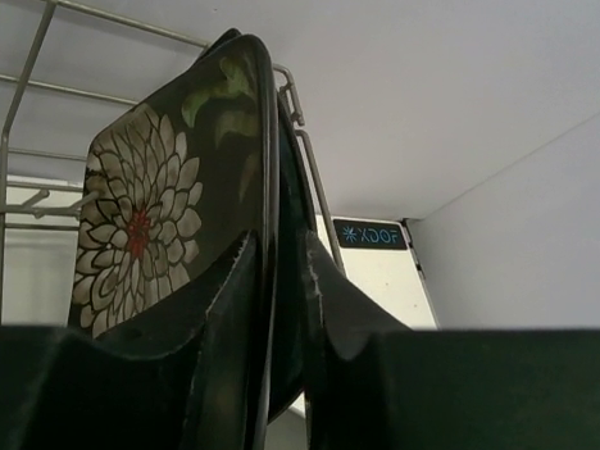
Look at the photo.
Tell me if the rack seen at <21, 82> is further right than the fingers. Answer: no
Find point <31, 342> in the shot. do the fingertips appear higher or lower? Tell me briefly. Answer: In the shot, the fingertips appear higher than point <31, 342>.
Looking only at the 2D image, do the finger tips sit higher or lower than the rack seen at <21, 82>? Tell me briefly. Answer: The finger tips are lower in the 2D image.
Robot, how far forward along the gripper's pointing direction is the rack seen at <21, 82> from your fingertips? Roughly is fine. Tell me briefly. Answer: 15 cm or so.
